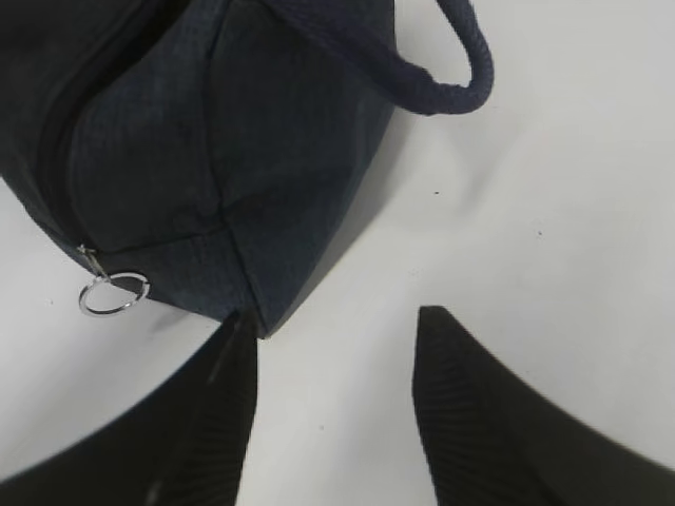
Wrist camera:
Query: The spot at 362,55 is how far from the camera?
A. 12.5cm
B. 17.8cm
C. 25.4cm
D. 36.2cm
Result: B
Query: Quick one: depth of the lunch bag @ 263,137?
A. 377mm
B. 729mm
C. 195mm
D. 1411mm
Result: C
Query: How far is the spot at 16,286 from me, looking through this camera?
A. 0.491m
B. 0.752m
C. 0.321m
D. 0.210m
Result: C
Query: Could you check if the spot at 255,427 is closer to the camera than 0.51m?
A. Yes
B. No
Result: A
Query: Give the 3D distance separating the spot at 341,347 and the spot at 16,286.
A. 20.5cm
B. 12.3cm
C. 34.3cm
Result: A
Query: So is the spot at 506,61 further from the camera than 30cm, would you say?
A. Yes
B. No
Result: A
